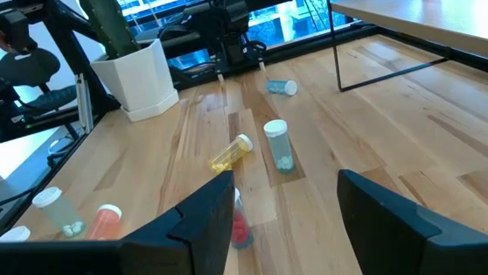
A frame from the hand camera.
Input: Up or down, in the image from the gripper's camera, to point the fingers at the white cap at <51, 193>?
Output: Down.
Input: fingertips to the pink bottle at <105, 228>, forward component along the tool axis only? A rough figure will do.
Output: 16 cm from the fingertips.
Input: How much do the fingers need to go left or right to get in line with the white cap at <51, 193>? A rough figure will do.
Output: Should be 25 cm left.
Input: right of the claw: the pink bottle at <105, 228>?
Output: no
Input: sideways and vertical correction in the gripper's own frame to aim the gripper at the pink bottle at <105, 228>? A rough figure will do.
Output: Move the gripper 19 cm left and 16 cm down.
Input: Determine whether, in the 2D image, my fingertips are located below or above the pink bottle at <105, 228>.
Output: The fingertips appear above the pink bottle at <105, 228> in the 2D image.
